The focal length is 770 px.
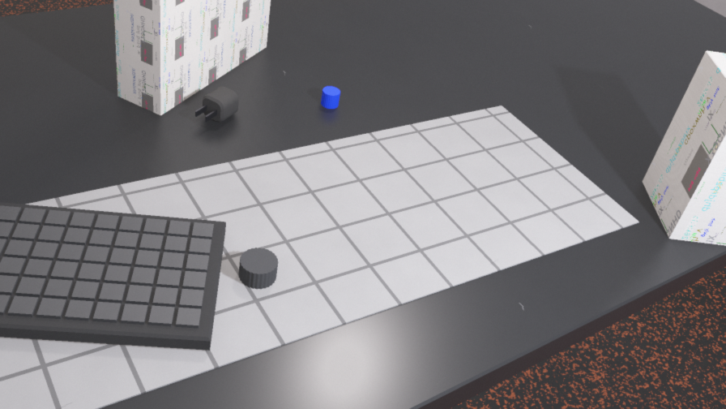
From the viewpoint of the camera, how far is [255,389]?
539mm

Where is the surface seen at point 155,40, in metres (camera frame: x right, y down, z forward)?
(-0.195, -0.154, 0.726)

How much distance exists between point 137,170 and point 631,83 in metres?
0.641

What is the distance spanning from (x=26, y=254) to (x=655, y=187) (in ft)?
1.954

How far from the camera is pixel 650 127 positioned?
919mm

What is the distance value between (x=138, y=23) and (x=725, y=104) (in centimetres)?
53.9

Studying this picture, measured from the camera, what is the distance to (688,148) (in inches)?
29.01

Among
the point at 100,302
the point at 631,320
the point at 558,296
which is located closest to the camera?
the point at 100,302

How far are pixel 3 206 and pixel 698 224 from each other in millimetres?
622

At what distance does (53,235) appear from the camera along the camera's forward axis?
0.597 metres

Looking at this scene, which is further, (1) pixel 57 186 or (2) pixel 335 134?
(2) pixel 335 134

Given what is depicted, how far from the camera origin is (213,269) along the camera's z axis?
602mm

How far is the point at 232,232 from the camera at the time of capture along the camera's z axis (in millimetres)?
658

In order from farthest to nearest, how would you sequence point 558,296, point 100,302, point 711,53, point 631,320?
point 631,320
point 711,53
point 558,296
point 100,302

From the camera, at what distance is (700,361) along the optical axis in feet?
5.991

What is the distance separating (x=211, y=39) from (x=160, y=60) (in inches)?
3.27

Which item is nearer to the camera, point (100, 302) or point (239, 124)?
point (100, 302)

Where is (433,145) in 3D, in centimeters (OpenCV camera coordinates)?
(7.4, -6.2, 81.1)

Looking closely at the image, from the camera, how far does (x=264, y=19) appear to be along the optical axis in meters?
0.888

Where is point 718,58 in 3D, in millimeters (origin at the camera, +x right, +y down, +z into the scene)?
(330, -136, 717)

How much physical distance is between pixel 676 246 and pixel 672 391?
1.135 meters

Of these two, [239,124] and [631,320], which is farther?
[631,320]

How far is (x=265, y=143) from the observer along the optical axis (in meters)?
0.769
